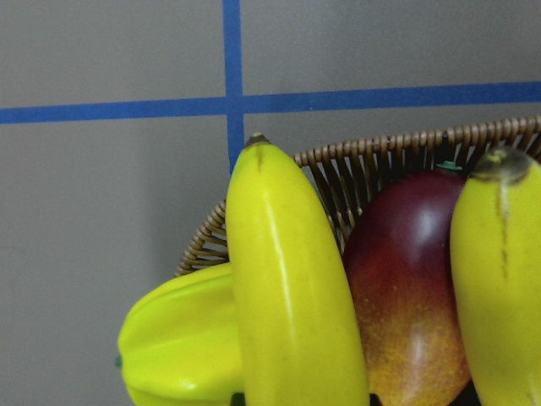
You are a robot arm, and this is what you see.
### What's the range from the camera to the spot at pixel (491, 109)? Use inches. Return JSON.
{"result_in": 7.8}

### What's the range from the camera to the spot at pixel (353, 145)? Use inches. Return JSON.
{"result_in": 6.8}

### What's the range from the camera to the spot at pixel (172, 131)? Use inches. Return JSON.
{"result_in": 9.2}

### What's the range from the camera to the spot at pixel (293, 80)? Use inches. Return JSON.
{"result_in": 8.5}

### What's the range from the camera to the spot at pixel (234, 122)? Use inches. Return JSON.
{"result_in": 8.9}

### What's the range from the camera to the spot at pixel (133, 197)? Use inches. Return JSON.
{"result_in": 9.7}

